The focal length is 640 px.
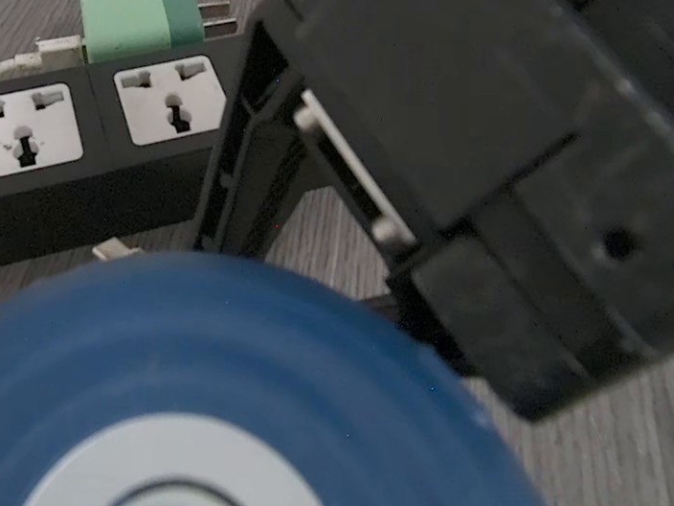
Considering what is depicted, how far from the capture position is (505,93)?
7.4 cm

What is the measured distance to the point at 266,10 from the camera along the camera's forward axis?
0.091 m

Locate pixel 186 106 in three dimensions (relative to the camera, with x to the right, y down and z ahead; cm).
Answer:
(-4.9, -4.5, 20.2)

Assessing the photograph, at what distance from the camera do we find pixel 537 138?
0.237 feet

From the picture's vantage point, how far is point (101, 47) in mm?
220

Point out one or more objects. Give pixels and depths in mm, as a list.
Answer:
- teal adapter [140,28]: 226 mm

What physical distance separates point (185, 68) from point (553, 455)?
0.155m

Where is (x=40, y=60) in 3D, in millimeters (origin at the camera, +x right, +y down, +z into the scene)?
(-114, -70, 226)

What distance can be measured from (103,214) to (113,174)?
0.017m

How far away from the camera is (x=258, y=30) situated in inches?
3.94

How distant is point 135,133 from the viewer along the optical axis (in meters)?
0.192

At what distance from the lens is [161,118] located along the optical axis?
0.647 ft

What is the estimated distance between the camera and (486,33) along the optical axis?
74mm
